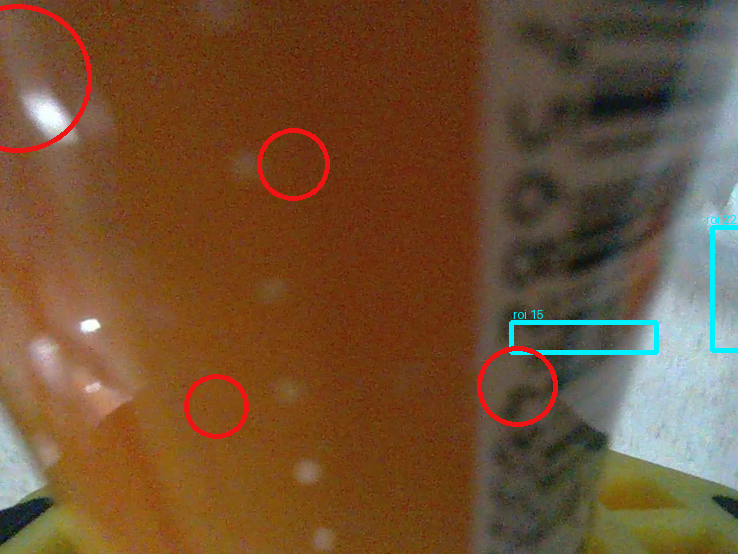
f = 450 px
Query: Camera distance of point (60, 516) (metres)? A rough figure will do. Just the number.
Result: 0.06
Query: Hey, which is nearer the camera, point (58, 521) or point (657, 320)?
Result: point (58, 521)
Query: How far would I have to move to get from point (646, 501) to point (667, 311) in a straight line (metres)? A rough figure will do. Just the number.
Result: 0.22
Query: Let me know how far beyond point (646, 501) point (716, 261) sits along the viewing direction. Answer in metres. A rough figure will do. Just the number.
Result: 0.18
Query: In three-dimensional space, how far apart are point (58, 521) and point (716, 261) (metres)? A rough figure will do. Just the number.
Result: 0.29
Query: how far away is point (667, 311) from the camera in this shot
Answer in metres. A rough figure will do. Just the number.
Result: 0.24
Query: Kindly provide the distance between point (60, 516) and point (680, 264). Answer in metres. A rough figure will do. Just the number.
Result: 0.28
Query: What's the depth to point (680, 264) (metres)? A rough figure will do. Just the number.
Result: 0.24
